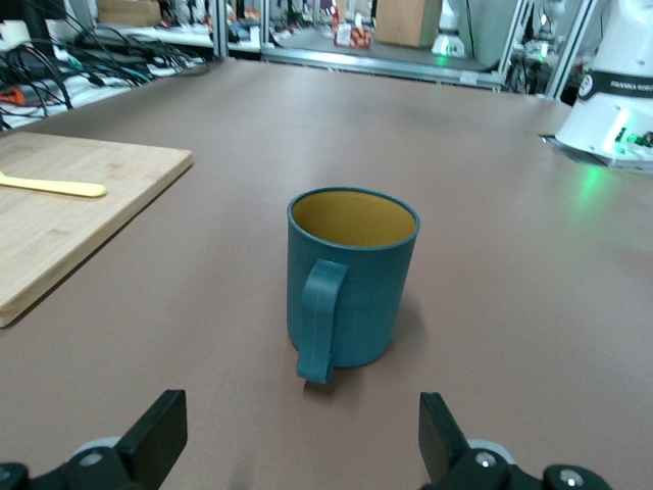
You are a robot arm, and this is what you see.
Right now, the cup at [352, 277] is 7.3 cm from the gripper tips.
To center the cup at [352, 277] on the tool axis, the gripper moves 2.3 cm to the right and 4.2 cm up.
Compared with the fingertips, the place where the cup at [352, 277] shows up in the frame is higher.
